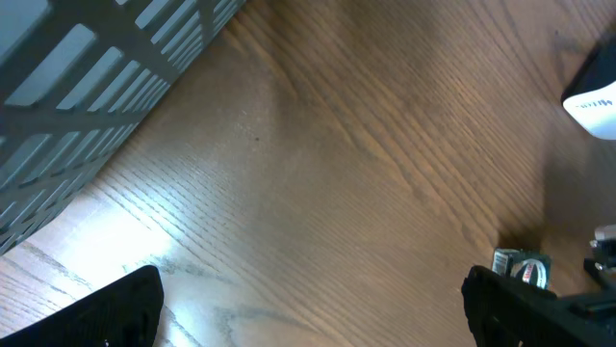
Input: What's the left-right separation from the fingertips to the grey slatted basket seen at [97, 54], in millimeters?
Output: 75mm left
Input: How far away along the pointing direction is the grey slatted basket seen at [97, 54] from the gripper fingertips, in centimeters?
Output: 4.7cm
